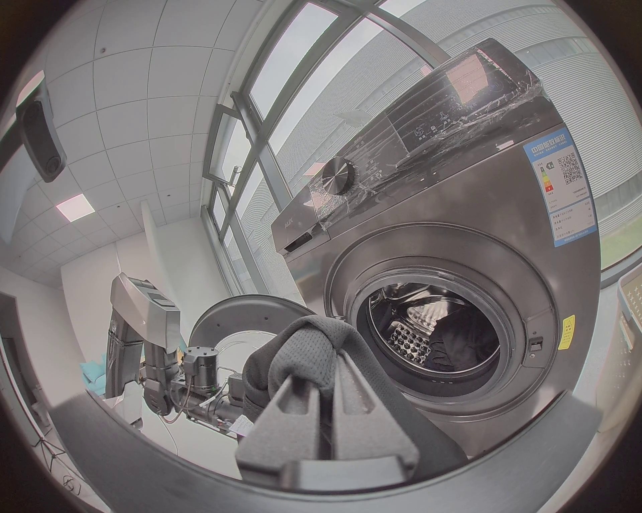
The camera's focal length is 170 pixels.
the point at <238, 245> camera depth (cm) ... 272
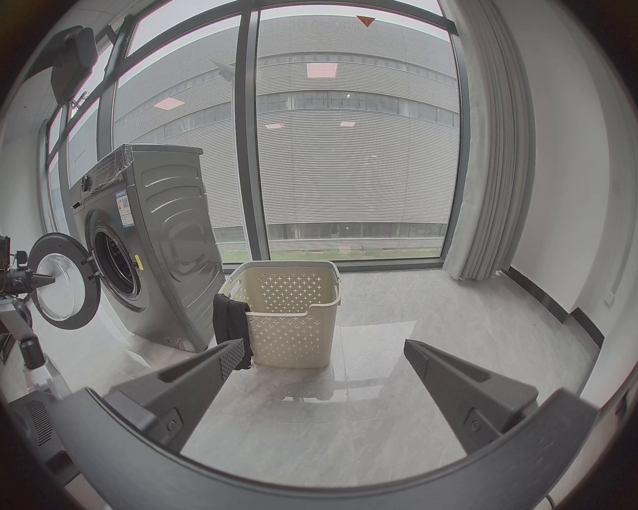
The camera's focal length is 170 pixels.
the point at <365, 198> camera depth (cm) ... 111
